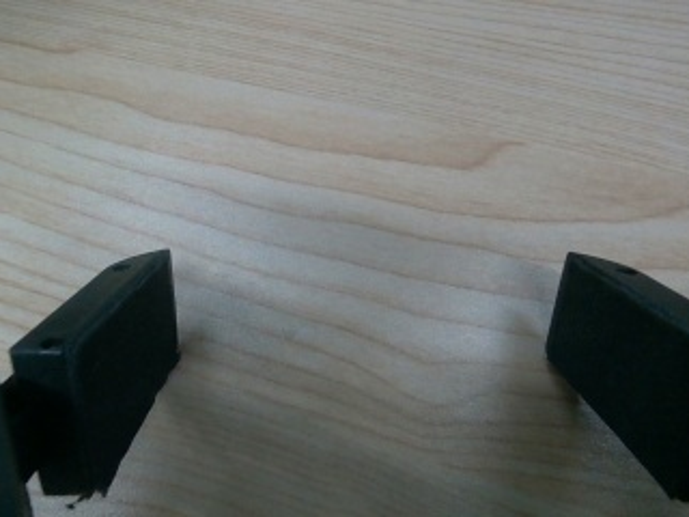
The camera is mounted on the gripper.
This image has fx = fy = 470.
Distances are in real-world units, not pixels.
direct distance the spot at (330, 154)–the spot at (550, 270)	62 mm.
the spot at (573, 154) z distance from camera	130 mm.
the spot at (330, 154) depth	126 mm.
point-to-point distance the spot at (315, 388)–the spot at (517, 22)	134 mm.
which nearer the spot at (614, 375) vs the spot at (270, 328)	The spot at (614, 375).
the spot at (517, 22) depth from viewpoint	154 mm.
